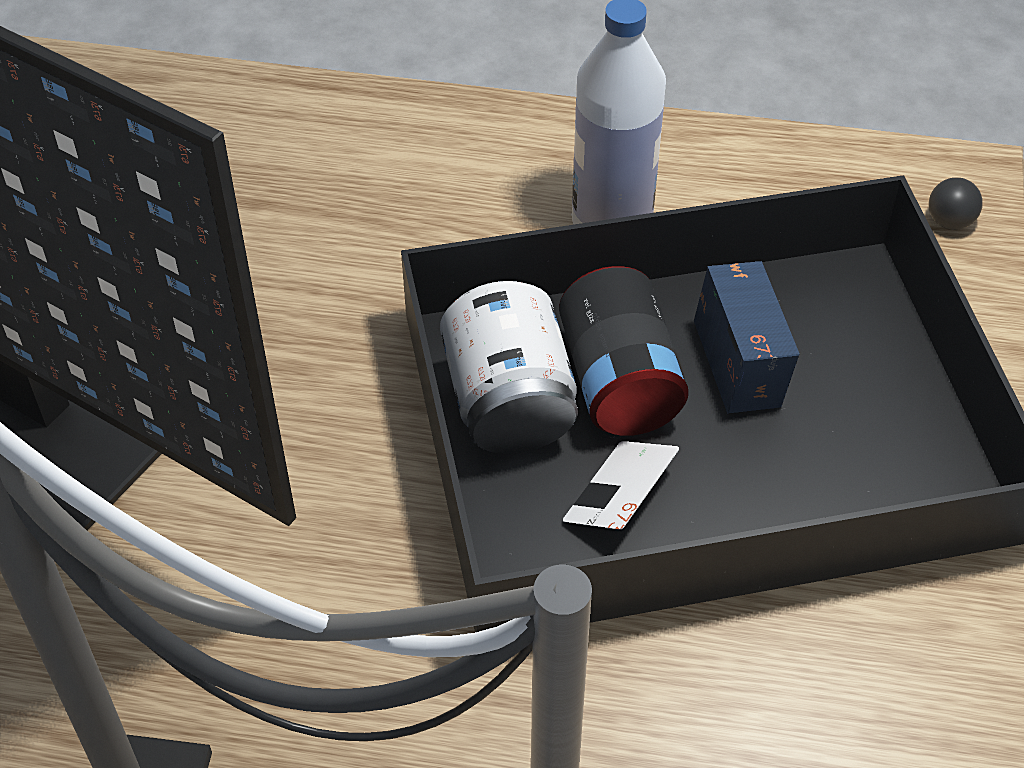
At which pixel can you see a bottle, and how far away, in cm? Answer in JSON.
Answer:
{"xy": [618, 120], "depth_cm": 121.7}

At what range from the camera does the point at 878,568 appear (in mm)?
1128

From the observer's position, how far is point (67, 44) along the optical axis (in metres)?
1.484

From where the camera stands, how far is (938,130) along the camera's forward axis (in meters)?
2.439

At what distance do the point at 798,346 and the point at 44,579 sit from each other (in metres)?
0.669

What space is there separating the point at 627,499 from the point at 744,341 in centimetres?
14.6

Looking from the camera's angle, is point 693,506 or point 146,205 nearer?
point 146,205

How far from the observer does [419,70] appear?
99.45 inches

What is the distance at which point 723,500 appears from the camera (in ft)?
3.817

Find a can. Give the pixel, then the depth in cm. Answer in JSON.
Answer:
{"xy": [622, 351], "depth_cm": 115.6}

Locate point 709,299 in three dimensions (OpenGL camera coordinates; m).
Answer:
(0.149, 0.064, -1.221)

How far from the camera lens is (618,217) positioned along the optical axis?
129.8 centimetres

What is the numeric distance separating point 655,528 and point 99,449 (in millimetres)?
410

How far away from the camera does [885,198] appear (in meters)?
1.279

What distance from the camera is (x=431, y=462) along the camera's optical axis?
118.8 centimetres

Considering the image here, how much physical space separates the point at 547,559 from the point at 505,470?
3.23 inches

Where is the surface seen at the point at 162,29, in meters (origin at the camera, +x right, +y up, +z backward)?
(-0.560, 0.568, -2.589)

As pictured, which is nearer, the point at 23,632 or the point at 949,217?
the point at 23,632
